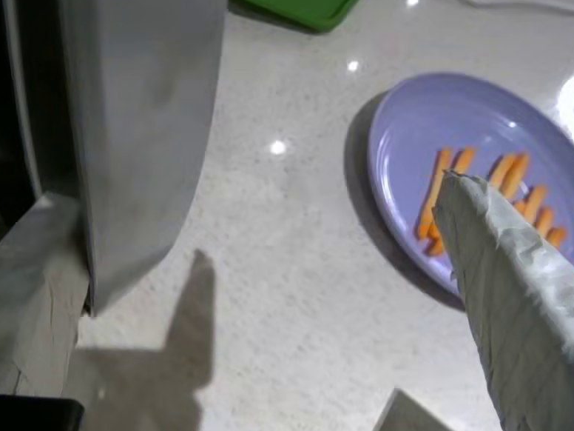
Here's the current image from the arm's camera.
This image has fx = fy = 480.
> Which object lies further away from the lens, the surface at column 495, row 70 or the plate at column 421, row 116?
surface at column 495, row 70
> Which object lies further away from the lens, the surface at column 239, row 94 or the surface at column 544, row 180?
surface at column 544, row 180
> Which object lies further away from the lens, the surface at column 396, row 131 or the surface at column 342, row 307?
surface at column 396, row 131
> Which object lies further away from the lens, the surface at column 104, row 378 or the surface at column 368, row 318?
surface at column 368, row 318
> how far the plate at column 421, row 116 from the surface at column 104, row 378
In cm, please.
29.1
